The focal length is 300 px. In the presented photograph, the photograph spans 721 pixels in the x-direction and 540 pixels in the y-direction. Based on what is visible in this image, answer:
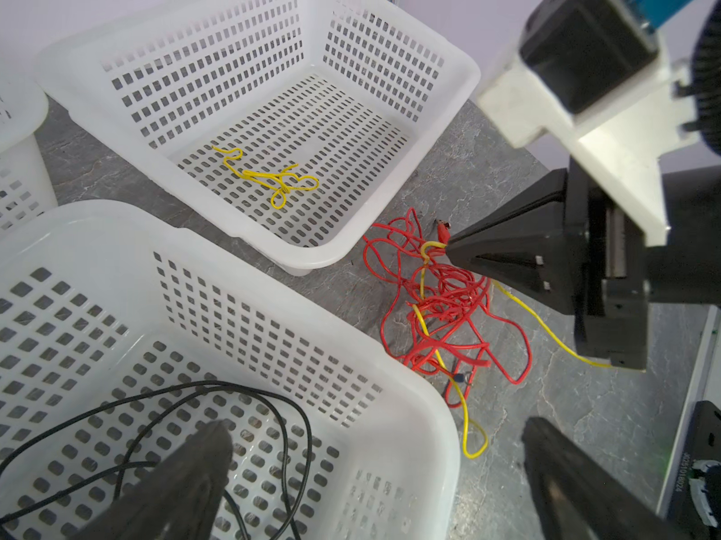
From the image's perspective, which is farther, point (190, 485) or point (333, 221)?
point (333, 221)

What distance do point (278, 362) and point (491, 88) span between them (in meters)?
0.196

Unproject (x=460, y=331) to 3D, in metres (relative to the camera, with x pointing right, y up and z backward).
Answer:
(0.106, -0.060, -0.314)

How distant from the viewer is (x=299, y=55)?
0.420 m

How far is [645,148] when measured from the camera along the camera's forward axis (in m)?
0.106

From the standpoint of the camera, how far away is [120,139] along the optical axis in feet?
0.669

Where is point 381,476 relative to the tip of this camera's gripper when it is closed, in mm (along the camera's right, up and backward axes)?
(12, -75, -102)

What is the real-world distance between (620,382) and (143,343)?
18.61 inches

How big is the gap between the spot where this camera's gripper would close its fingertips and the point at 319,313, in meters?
0.093

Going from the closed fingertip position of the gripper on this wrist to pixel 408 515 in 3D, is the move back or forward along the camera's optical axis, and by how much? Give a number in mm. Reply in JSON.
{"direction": "forward", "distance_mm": 60}

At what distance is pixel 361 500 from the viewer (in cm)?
20.5

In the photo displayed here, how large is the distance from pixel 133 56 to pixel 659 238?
0.383 metres

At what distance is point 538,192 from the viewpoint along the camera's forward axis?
0.523 ft

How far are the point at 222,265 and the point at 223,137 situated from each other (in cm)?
23.4

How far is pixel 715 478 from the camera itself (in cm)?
27.5

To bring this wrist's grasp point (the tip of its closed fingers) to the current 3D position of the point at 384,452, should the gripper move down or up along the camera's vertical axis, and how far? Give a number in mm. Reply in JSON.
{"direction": "down", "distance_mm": 64}

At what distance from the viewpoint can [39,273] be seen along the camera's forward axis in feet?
0.578

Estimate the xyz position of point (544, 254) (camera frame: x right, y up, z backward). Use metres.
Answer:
(0.089, 0.007, -0.143)

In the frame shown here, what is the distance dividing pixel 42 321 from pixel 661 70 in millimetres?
302

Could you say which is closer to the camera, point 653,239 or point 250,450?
point 653,239

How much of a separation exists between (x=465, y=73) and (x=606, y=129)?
0.305m

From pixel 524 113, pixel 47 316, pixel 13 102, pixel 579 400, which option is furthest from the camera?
pixel 579 400

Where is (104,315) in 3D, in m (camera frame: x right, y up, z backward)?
(-0.177, -0.029, -0.216)

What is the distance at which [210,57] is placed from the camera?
321 millimetres

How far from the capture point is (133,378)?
0.769 feet

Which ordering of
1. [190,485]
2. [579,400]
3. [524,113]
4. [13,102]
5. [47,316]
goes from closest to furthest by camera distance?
[190,485] < [524,113] < [47,316] < [13,102] < [579,400]

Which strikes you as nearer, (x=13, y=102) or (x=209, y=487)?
(x=209, y=487)
